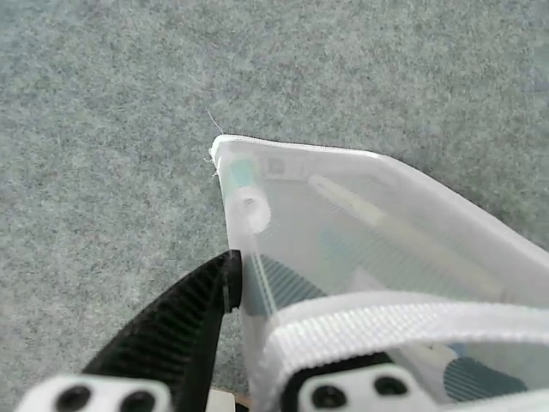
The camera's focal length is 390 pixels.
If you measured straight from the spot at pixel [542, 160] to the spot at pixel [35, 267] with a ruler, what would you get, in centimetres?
Best guess: 37.2 centimeters.
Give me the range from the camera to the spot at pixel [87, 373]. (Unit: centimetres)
Somewhere near 7.7 centimeters.
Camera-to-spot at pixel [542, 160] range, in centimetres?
Depth: 29.7 centimeters.
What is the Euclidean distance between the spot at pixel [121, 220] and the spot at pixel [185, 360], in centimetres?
19.5 centimeters
